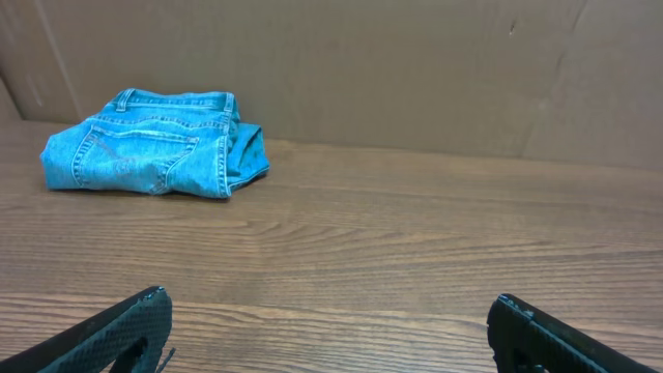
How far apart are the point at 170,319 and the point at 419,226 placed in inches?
14.17

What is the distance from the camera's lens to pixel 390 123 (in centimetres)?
60.5

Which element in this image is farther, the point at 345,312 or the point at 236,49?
the point at 236,49

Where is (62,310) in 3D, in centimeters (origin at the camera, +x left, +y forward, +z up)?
(22.6, 27.8, -10.3)

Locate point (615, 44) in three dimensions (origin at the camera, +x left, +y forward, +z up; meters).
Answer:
(-0.452, 0.532, 0.229)

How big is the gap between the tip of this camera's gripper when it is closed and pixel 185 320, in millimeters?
235

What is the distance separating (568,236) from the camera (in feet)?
1.402

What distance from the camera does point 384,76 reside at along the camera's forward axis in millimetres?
559

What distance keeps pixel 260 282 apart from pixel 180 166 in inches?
7.64

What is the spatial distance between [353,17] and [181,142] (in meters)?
0.317

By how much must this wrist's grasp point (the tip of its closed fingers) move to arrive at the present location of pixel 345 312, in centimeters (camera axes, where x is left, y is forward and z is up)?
(-1.2, 20.5, -7.8)

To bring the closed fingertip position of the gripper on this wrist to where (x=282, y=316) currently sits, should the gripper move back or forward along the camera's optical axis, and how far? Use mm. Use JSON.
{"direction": "forward", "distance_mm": 196}

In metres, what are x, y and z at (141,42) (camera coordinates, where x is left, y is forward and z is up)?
(0.305, 0.532, 0.230)

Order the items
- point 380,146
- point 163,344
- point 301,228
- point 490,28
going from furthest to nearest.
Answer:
1. point 380,146
2. point 490,28
3. point 301,228
4. point 163,344

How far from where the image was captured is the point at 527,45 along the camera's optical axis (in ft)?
1.748

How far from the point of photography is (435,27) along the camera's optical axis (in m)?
0.518

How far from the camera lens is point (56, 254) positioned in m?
0.331

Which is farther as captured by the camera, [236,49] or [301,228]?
[236,49]

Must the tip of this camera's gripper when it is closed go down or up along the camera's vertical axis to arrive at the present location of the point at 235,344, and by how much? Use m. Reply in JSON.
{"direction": "down", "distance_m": 0.091}

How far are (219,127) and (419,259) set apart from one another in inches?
13.44

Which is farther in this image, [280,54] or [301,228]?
[280,54]

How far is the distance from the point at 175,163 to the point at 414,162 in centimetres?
37.8

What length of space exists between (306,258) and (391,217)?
0.445 ft

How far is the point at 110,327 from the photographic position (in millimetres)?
70

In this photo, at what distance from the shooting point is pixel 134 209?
40.5 centimetres

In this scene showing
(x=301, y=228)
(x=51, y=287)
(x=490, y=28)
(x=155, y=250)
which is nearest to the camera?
(x=51, y=287)

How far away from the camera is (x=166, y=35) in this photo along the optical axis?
0.525 meters
